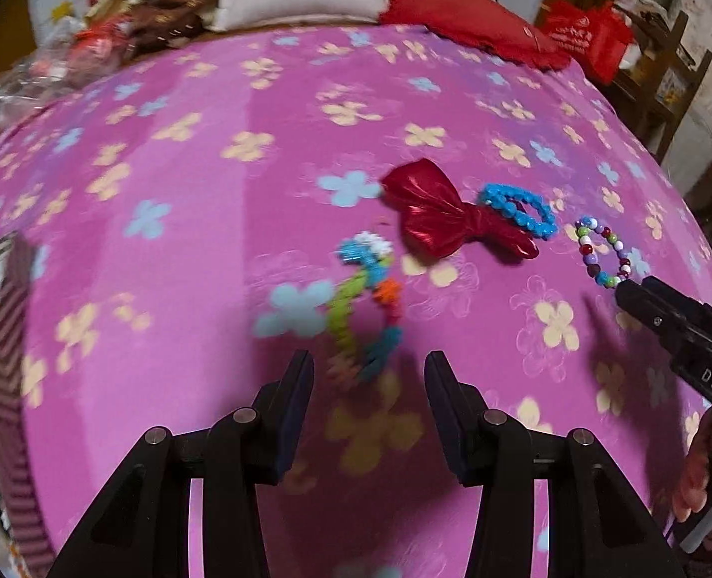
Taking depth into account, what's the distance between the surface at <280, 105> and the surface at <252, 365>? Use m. approx 0.232 metres
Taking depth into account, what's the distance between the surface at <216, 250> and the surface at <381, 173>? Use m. approx 0.124 metres
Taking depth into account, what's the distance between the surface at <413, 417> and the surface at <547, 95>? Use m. approx 0.505 metres
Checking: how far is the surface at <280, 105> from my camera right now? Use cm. 24.3 centimetres from the camera.
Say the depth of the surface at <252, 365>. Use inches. It's 5.6 inches away.
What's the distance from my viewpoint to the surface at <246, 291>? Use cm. 16.0 centimetres or so.
